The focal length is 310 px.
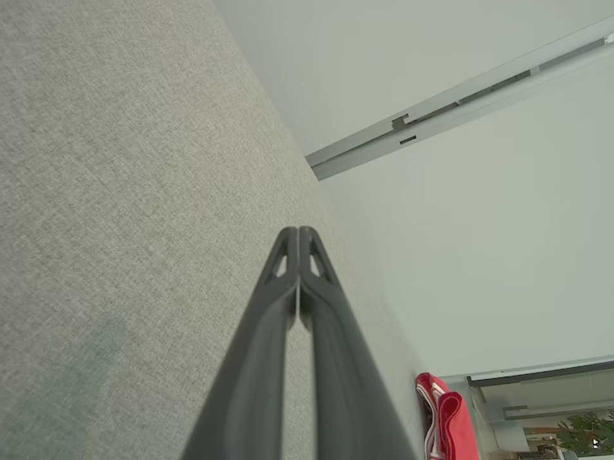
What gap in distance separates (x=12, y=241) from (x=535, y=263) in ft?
3.397

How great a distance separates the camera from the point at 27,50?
5.28 inches

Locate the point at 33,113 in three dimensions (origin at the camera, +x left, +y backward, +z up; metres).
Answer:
(0.126, -0.130, 0.054)

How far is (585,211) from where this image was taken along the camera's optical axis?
72.3 centimetres

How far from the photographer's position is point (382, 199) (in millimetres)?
792

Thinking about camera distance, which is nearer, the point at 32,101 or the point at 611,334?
the point at 32,101

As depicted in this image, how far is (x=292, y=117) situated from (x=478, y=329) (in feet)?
2.921

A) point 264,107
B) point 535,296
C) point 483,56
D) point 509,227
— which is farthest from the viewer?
point 535,296

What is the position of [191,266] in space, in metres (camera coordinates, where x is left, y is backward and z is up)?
(0.070, -0.186, -0.022)

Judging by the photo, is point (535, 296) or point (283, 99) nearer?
point (283, 99)

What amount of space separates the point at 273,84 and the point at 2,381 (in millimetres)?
663

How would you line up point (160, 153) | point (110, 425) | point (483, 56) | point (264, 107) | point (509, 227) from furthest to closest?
point (509, 227), point (483, 56), point (264, 107), point (160, 153), point (110, 425)

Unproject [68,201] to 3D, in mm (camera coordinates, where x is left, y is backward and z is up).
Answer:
(110, -135, 13)

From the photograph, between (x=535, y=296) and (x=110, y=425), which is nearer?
(x=110, y=425)

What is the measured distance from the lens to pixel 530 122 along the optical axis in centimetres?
63.5

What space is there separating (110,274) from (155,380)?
57 mm

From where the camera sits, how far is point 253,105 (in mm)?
326

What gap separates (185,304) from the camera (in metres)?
0.176

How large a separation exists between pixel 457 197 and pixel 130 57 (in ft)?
2.442

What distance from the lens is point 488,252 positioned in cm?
84.5

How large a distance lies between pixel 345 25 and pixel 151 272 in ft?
1.959

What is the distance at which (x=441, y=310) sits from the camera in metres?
1.007

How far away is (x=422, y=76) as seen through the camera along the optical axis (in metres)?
0.608
